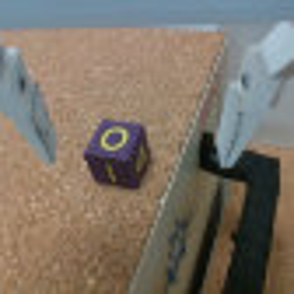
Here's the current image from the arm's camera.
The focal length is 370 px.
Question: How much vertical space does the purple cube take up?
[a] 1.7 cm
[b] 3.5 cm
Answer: b

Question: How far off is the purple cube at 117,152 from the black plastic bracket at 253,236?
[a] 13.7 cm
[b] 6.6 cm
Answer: a

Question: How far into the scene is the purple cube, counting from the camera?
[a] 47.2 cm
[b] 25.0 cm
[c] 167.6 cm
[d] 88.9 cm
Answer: b

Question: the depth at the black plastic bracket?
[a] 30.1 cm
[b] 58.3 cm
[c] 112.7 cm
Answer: a

